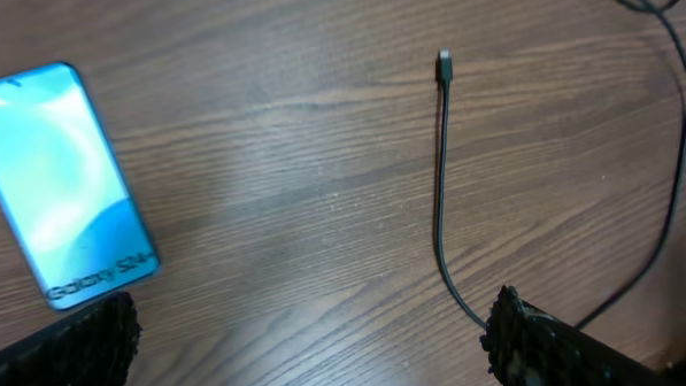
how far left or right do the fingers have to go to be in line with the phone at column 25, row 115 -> It comes to 191 mm to the left.
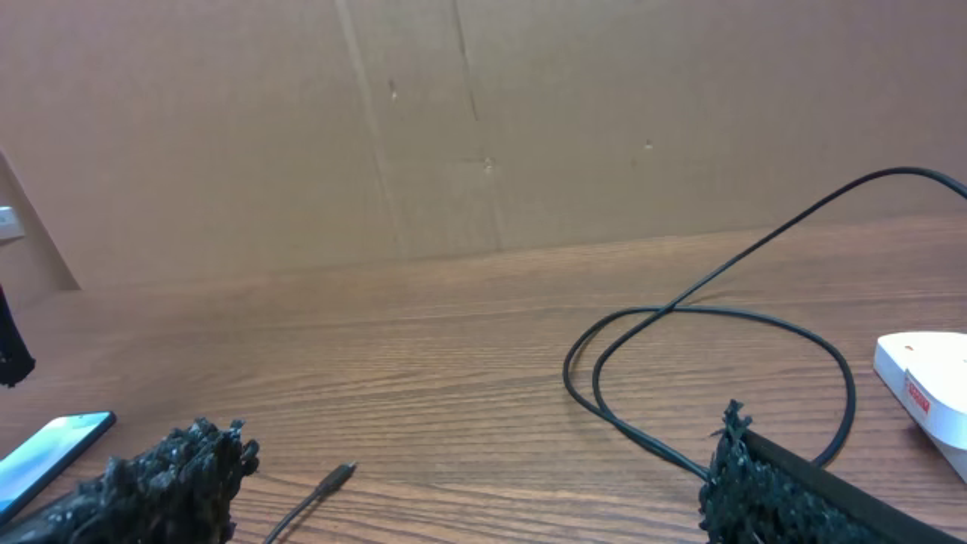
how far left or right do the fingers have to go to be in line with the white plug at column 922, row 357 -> It comes to 272 mm to the right.
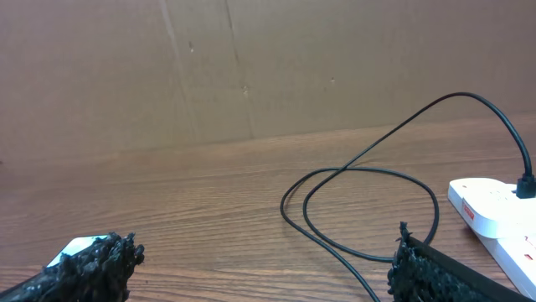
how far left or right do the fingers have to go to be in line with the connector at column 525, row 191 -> It comes to 245 mm to the right.
